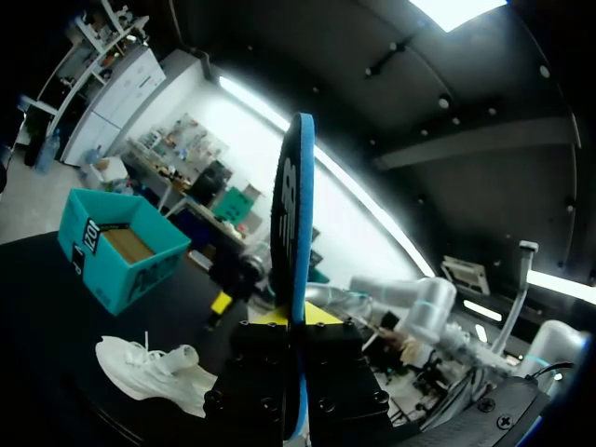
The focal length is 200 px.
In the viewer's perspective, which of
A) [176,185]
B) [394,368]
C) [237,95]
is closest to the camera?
[176,185]

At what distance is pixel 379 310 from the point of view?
3796 mm

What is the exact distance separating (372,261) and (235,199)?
9.010 feet

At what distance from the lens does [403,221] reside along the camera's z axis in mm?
3544

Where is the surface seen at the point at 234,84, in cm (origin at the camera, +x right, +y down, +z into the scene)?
(-101.9, -227.1, 236.0)

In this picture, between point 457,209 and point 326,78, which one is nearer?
point 326,78

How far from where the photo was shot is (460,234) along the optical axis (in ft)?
9.792

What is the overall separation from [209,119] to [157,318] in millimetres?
3487

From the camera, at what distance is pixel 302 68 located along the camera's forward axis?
91.90 inches

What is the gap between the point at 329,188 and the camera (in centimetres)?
340.3

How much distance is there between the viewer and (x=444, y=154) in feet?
5.532

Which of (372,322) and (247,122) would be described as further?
(372,322)

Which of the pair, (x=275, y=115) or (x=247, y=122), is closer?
(x=275, y=115)

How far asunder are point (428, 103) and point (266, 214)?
2845 millimetres

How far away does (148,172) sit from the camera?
2.602 metres

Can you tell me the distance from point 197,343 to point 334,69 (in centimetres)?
310.0

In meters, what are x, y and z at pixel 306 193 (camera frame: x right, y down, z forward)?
(0.004, -0.016, 0.088)

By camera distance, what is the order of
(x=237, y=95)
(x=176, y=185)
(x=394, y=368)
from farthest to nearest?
(x=394, y=368) → (x=237, y=95) → (x=176, y=185)

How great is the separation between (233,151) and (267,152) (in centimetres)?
58.5

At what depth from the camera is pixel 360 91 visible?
216.4 cm

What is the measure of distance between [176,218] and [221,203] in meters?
0.707

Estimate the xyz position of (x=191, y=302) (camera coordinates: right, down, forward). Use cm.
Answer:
(-37.7, 25.8, 58.1)

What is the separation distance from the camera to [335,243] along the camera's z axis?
3.431 m
